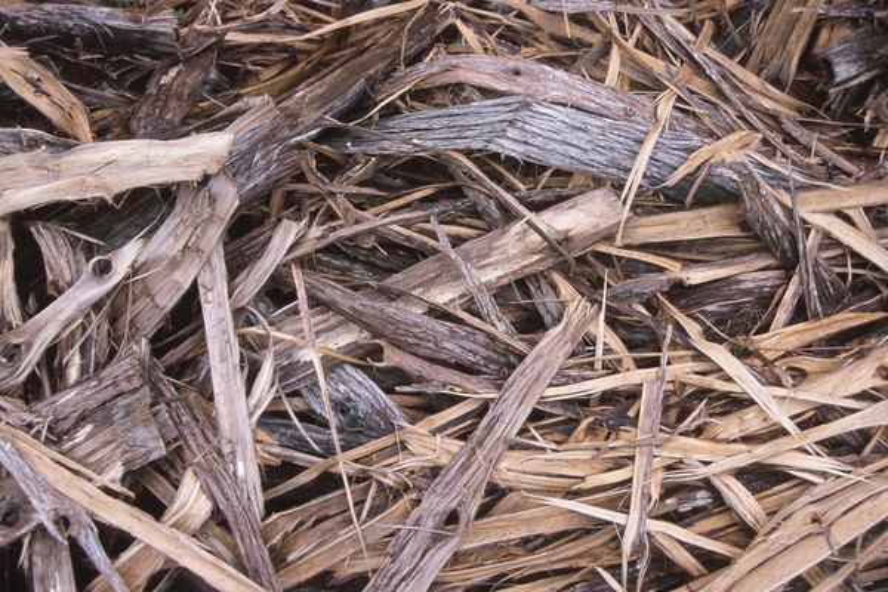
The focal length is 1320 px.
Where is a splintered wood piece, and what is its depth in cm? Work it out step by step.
Location: (546, 141)
Opposite edges: (351, 128), (799, 185)
Size in the image = sqrt((799 - 351)**2 + (185 - 128)**2) = 452 px
True size ~ 14.0 cm
Distance from the camera = focal length * true size / size in the image = 1320 * 14.0 / 452 = 40.9 cm
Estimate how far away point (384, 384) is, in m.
0.404
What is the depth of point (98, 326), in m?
0.378
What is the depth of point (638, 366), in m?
0.406
